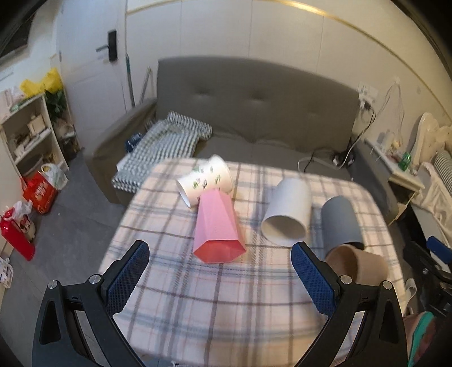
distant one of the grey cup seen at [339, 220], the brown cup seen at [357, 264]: The grey cup.
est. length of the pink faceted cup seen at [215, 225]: 10.9 cm.
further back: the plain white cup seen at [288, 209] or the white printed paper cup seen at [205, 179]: The white printed paper cup.
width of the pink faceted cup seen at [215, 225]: 5.6 cm.
